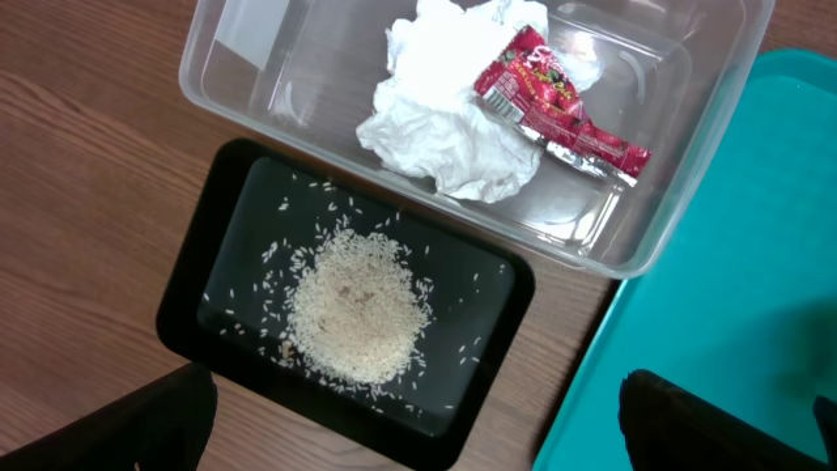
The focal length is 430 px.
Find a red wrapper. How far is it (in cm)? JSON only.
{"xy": [525, 85], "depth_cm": 31.3}
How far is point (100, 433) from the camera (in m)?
0.062
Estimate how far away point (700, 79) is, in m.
0.318
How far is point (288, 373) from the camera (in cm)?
38.0
